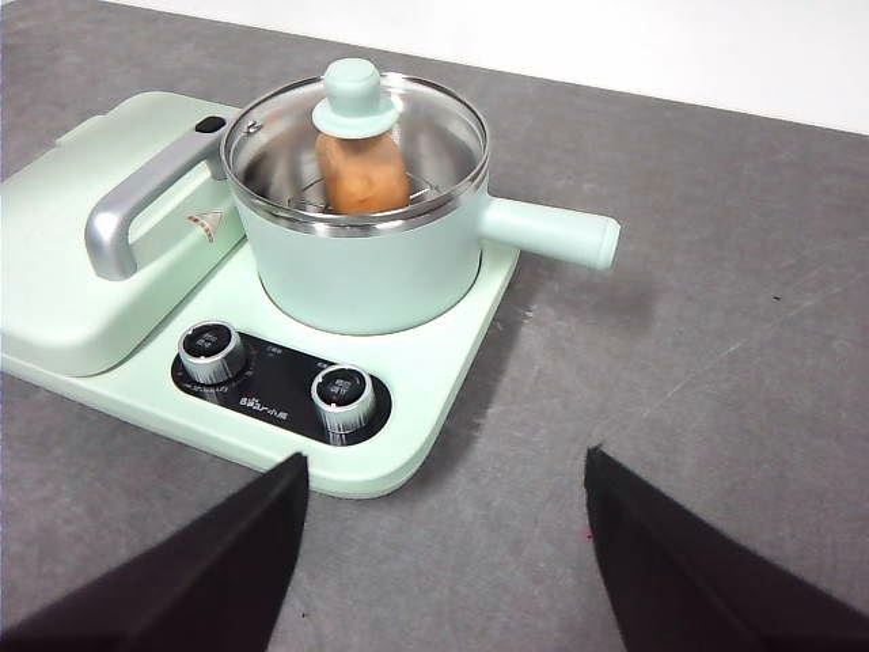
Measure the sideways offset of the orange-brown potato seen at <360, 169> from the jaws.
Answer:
Left: 2.0 in.
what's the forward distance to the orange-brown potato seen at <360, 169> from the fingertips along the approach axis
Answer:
10.4 in.
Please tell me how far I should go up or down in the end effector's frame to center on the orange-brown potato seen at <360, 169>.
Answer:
Up: 1.1 in.
